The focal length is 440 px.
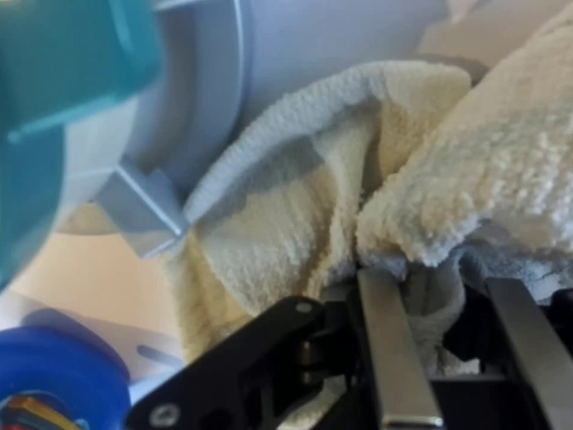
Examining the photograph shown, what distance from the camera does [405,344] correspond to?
94 millimetres

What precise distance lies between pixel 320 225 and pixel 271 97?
0.043m

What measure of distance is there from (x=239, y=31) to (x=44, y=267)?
0.439 ft

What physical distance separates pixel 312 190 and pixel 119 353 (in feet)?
0.444

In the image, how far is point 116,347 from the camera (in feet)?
0.685

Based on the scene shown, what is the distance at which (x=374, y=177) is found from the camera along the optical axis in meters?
0.131

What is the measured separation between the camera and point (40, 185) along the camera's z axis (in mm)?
72

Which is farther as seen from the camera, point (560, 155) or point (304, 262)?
point (304, 262)

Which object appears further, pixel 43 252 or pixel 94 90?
pixel 43 252

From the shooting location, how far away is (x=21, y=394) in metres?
0.178

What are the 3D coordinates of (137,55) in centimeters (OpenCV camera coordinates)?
(-1.9, -2.1, 5.8)

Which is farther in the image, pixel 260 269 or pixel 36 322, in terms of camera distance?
pixel 36 322

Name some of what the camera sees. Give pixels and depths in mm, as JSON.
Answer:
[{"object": "towel", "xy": [552, 149], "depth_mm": 99}]

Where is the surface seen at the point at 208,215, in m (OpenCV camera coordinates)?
(-0.026, 0.000, 0.146)

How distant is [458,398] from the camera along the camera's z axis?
0.260 ft

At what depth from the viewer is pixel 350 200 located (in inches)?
4.97

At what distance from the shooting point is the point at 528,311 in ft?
0.344

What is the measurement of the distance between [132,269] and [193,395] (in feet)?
0.356
